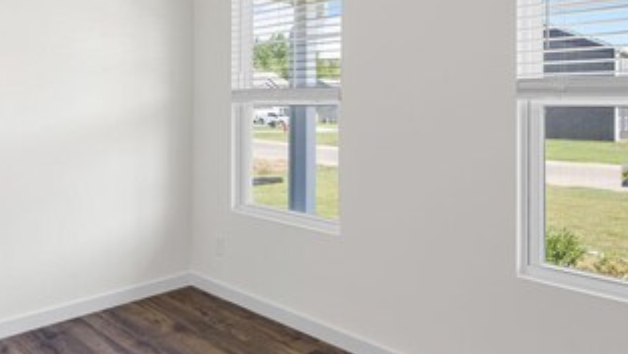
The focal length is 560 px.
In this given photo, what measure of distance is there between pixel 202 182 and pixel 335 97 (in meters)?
1.31

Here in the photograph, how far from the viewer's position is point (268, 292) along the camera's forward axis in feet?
11.5

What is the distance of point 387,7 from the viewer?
9.02 feet

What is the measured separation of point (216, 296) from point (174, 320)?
463 millimetres

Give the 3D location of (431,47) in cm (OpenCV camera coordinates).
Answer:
(53, -61, 261)

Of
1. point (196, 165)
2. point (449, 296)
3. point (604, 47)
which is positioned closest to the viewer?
point (604, 47)

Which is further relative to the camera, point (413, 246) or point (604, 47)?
point (413, 246)

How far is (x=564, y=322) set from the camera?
7.73ft

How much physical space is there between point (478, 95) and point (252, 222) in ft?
5.48

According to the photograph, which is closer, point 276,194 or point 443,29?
point 443,29

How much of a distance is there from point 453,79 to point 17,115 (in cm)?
232

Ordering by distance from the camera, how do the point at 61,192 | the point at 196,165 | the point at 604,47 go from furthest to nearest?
the point at 196,165
the point at 61,192
the point at 604,47

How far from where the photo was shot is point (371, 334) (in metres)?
2.99

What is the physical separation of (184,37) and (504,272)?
2.54 metres

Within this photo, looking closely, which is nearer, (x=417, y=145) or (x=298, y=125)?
(x=417, y=145)

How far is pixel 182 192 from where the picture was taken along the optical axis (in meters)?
3.91

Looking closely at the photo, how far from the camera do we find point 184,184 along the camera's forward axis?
392 centimetres

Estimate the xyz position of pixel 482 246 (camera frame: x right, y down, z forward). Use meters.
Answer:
(0.70, 0.29, 2.55)

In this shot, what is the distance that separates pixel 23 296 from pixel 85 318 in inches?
15.9

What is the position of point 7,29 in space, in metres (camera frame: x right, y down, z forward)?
(-1.71, -0.82, 2.85)

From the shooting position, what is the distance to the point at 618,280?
2330 mm

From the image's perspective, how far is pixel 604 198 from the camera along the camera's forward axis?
2390mm

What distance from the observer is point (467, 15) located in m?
2.48
